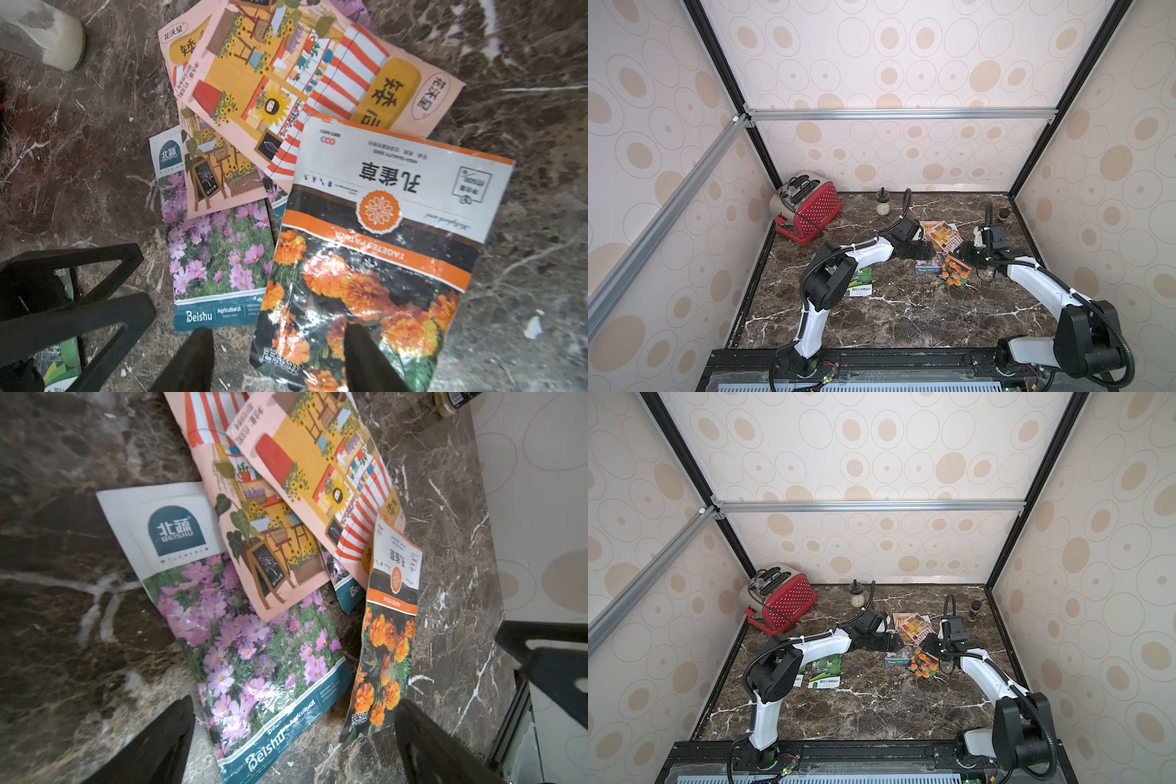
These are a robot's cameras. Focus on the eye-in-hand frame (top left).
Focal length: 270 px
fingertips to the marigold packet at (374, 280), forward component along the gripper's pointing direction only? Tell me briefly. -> 6.4 cm from the fingertips.
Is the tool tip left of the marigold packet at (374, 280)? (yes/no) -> Yes
